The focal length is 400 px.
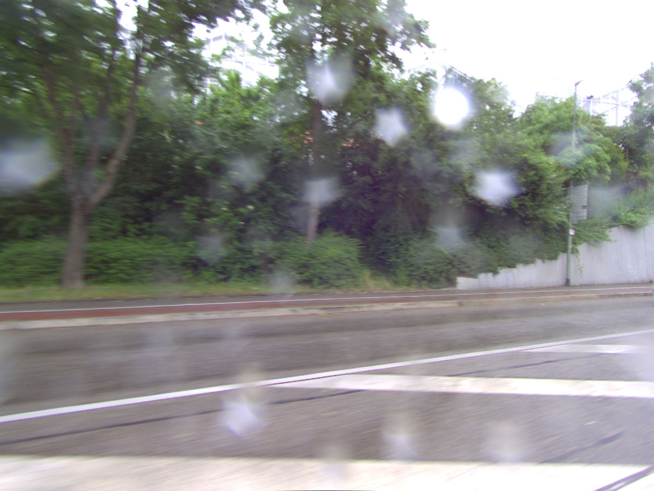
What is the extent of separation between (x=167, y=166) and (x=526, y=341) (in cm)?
1540

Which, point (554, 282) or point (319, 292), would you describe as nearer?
point (319, 292)

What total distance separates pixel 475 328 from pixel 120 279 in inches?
401

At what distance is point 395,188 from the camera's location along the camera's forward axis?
14897 millimetres

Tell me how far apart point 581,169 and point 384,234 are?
8561 millimetres

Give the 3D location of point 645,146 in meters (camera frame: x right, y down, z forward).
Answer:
(16.88, -5.05, 21.27)

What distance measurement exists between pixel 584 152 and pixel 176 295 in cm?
1692

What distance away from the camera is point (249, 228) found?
14.0 metres

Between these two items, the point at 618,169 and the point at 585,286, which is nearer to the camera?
the point at 585,286

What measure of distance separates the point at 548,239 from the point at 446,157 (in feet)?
20.0

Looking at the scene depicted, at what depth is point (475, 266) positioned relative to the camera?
14.9 m

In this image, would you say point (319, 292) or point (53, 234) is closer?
point (319, 292)

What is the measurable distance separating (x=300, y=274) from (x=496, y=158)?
8532 millimetres

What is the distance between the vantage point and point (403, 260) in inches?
592

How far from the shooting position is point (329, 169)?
56.4 feet

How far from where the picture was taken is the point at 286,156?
14.2m

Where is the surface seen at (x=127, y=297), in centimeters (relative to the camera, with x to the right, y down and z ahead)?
(-500, 126, 1010)

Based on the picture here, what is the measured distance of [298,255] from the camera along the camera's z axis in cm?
1322

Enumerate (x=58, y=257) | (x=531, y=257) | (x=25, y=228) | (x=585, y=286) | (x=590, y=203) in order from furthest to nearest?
(x=590, y=203), (x=531, y=257), (x=585, y=286), (x=25, y=228), (x=58, y=257)

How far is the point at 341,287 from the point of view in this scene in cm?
1275

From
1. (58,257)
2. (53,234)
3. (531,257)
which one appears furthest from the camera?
(531,257)

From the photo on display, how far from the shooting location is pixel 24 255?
37.2 ft

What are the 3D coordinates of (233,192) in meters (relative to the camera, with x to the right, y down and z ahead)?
(-3.47, -1.86, 14.94)
